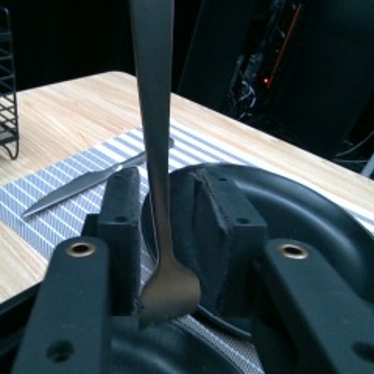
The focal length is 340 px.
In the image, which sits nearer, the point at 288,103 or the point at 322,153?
the point at 322,153

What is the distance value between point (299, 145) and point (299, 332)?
72.95 inches

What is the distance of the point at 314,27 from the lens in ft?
5.706

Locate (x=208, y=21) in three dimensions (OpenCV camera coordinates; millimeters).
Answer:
(85, -701, 1451)

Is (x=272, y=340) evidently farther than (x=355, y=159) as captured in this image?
No

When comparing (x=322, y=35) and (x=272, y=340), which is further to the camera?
(x=322, y=35)

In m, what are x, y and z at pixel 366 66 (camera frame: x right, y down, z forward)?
(0.698, -0.475, 1.434)

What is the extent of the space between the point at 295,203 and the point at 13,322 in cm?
33.7

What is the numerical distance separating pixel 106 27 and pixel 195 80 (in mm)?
460

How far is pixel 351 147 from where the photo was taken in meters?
1.863

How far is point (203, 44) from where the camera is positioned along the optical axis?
1503 mm

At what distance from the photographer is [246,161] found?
1.488ft

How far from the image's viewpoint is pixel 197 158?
43.3cm

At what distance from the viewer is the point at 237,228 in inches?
2.99

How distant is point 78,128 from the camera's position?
432 millimetres

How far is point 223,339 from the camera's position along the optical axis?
23.8 centimetres

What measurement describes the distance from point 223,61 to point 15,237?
54.76 inches
